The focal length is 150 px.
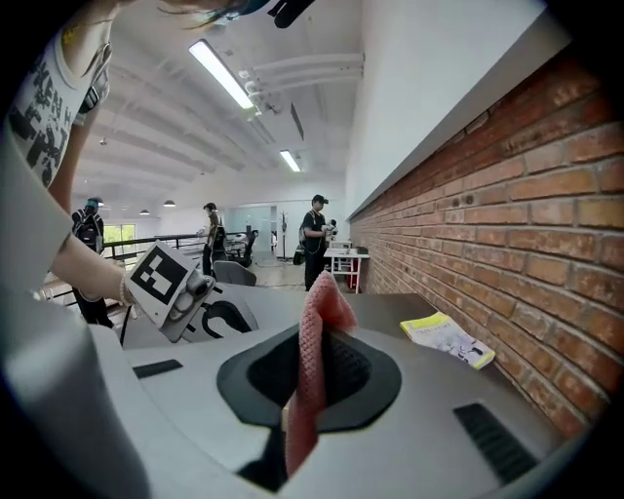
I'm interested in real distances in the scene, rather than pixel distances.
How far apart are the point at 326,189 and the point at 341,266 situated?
4047 millimetres

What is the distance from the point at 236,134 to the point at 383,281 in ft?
14.531

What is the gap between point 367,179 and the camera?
151.1 centimetres

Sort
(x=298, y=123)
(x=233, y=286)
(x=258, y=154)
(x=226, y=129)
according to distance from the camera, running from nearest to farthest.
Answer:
(x=233, y=286) < (x=298, y=123) < (x=226, y=129) < (x=258, y=154)

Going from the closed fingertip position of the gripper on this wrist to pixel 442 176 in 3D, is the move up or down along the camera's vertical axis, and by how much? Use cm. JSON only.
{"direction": "up", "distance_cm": 35.8}

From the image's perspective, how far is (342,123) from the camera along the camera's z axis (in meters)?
2.480

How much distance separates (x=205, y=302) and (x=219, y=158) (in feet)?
17.634

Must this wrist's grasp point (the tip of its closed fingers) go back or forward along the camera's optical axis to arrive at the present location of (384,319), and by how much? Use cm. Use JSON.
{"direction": "forward", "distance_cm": 38.6}

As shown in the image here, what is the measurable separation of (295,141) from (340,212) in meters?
3.071

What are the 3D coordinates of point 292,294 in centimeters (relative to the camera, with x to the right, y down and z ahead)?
(-11.3, 25.4, 74.2)

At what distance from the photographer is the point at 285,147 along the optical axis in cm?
294.8

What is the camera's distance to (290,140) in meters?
2.681

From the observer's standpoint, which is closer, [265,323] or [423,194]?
[265,323]

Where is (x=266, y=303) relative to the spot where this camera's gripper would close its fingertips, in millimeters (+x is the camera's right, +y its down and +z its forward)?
(-216, 213, 530)

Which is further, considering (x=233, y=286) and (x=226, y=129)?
(x=226, y=129)

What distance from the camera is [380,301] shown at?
639 millimetres

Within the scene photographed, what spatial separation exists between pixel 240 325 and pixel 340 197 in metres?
5.616

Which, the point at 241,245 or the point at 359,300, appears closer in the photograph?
the point at 359,300

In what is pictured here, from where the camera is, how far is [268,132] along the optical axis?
230.7 cm

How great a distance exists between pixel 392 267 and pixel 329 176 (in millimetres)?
5079

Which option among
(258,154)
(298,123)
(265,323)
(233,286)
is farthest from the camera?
(258,154)

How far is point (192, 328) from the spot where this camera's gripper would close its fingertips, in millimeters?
163

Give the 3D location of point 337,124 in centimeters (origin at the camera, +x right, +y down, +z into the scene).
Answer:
(49.0, -258.1, 253.1)

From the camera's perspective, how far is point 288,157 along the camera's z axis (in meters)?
3.433

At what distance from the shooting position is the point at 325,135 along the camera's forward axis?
297.4 cm

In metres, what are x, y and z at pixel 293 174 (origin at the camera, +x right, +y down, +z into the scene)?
(-0.806, -2.813, 5.363)

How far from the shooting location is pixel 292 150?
11.060 ft
